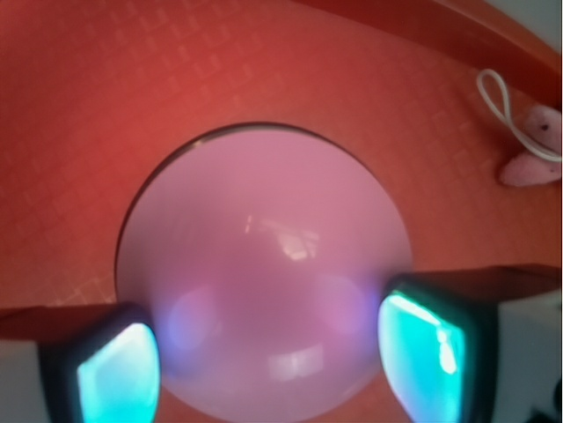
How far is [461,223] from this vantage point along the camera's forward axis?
10.4 cm

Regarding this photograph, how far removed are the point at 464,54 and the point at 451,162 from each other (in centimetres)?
4.2

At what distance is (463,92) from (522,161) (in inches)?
1.30

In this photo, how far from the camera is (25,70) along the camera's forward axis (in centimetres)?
9.5

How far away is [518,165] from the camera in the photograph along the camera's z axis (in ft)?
0.32

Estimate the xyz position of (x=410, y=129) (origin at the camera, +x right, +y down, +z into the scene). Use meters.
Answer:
(0.052, -0.031, 0.103)

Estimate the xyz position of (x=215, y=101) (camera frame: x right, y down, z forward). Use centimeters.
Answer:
(-1.8, -3.9, 9.9)

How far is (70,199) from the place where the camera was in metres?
0.10

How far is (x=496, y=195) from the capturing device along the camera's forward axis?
10.5 cm

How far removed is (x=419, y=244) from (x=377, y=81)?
0.198 ft

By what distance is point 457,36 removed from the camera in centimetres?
9.8

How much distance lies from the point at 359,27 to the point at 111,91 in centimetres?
9.1

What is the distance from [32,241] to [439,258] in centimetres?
14.5

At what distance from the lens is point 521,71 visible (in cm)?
10.1

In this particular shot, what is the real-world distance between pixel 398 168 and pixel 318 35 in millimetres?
55

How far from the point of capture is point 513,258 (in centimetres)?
10.5

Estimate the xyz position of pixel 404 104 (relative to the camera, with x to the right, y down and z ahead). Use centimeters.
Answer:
(4.9, -4.0, 10.2)

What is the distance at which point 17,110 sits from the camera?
0.310 ft
